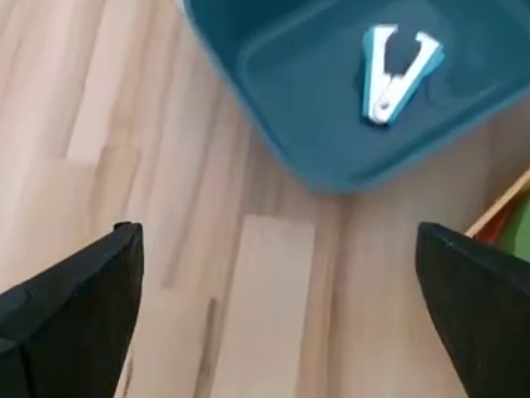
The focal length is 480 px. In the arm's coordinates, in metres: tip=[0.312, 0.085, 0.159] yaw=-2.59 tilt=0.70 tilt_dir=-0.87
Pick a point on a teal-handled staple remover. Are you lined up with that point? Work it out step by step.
Teal-handled staple remover: at (391, 85)
Spot straight below the gripper: (300, 300)
Offset right in the image ≈ 0.058 m
Offset up in the image ≈ 0.119 m
Image right, in the arm's axes = (cos(yaw), sin(yaw)) = (cos(-2.59), sin(-2.59)) = (-0.852, -0.524)
Image up, in the arm's axes = (-sin(yaw), cos(yaw)) = (0.524, -0.852)
Move = offset right × image right + offset up × image up = 0.058 × (-0.852, -0.524) + 0.119 × (0.524, -0.852) = (0.013, -0.132) m
Target = tip + move = (0.312, 0.085) + (0.013, -0.132) = (0.325, -0.047) m
Distance to move = √(0.013² + (-0.132)²) = 0.133 m
Lined up (within 0.02 m)? 0.133 ≥ 0.02, so no
